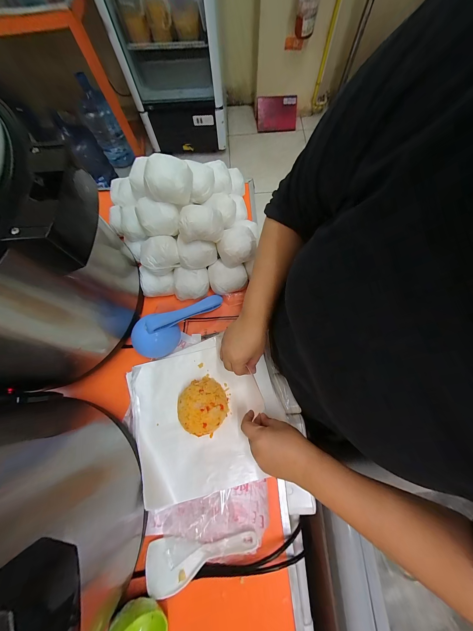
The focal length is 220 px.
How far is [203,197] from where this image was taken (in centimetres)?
47.4

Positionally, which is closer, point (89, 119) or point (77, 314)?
point (77, 314)

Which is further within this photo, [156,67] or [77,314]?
[156,67]

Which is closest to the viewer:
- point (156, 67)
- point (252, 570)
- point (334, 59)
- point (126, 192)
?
point (252, 570)

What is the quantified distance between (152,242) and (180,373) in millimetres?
272

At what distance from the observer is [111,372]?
48.3 centimetres

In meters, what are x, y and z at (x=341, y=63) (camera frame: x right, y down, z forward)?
(0.695, -1.659, 1.460)

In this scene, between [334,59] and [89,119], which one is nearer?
[89,119]

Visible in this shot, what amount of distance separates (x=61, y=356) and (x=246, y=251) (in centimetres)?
38.3

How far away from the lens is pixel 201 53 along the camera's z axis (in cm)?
117.6

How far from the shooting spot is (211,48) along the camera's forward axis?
1.178 meters

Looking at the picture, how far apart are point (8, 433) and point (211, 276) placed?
0.393 m

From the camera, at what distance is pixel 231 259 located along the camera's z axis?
453 millimetres

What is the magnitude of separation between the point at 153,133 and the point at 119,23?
51.1 cm

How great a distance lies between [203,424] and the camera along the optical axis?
1.268ft

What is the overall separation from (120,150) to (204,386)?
5.845 feet

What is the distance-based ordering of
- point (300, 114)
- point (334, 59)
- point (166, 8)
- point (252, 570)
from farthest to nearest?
point (300, 114), point (334, 59), point (166, 8), point (252, 570)

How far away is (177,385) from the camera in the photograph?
0.452 meters

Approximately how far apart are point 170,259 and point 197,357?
209 millimetres

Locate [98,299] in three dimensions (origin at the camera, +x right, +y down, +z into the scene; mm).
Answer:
(-251, -29, 403)

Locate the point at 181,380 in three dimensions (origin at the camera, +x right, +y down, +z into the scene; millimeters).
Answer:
(-113, 133, 455)

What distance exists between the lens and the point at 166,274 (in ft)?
1.570

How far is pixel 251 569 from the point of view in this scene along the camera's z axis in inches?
13.68
